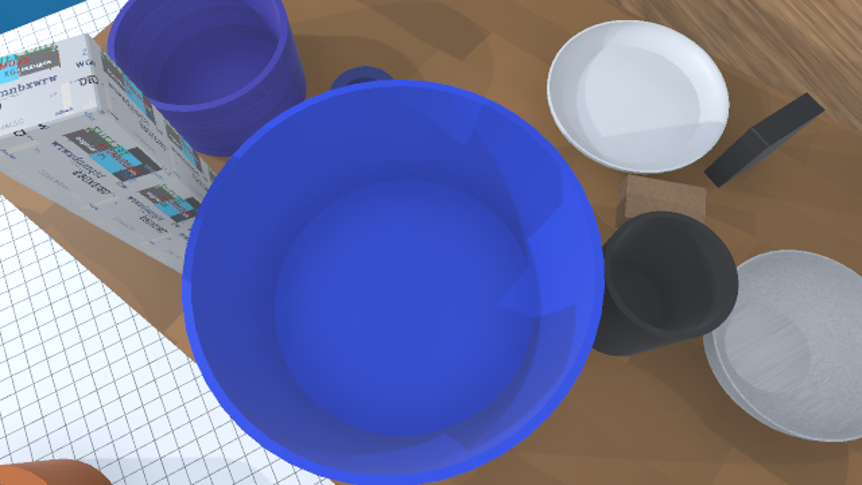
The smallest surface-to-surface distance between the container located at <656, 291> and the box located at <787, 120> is 8.6 centimeters.
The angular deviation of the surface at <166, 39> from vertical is 3°.
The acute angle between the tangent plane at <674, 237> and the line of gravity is 1°.
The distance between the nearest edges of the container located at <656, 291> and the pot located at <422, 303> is 0.4 centimeters.
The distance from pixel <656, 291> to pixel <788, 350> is 8.8 centimeters.
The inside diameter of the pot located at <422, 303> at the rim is 19.8 centimeters.
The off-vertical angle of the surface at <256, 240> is 10°.
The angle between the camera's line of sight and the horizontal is 71°.
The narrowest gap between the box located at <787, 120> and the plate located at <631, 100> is 0.8 centimeters.
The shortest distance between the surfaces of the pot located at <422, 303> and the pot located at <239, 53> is 5.3 centimeters.
